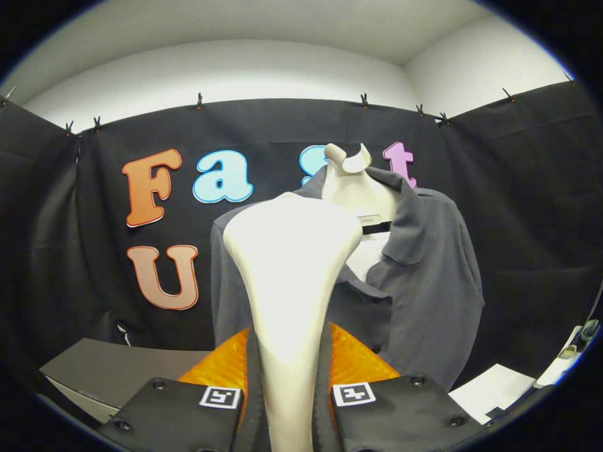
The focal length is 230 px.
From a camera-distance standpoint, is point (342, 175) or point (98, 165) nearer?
point (342, 175)

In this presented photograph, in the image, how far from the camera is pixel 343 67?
1.39 metres

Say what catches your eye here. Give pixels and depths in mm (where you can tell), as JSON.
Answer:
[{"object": "grey shirt", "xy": [432, 286], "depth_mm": 310}, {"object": "white mannequin torso", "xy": [350, 180], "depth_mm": 329}, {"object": "garment steamer", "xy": [291, 308], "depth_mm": 121}, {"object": "white sheet", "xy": [492, 389]}]

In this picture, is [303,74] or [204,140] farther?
[303,74]

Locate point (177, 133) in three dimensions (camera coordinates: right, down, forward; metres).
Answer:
(-0.556, -0.491, 0.872)

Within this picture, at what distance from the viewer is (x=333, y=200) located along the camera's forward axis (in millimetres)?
320

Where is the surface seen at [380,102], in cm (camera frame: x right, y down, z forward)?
(46.4, -81.9, 111.7)

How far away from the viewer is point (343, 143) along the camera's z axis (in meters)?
1.00

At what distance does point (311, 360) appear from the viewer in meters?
0.10

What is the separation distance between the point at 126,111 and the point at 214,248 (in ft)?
4.37

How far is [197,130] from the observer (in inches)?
35.11

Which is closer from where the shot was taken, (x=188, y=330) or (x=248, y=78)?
(x=188, y=330)

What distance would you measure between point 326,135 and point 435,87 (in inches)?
56.62

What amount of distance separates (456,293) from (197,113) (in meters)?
1.20

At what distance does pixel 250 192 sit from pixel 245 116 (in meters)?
0.43

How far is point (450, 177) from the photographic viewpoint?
1.12m

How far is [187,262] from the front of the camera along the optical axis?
0.87m

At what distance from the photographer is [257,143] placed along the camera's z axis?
3.062 ft
